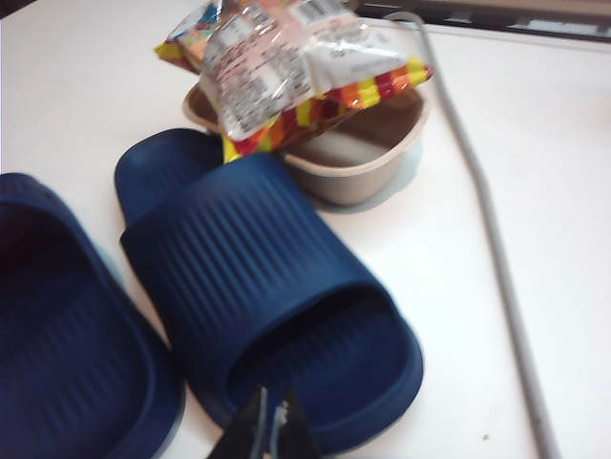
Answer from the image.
depth reading for the bag @ column 278, row 57 (meters) = 0.25
farther from viewpoint the surface at column 379, row 391 vs the surface at column 486, row 148 = surface at column 486, row 148
the surface at column 313, row 130 depth (from camera) (meters) = 0.29
d(the bag @ column 278, row 57, the surface at column 313, row 130) (meters) = 0.05
the surface at column 277, row 116 range from camera (meters) = 0.25
camera depth of the surface at column 237, row 158 (meters) = 0.24
range to the surface at column 306, row 129 (meters) = 0.28
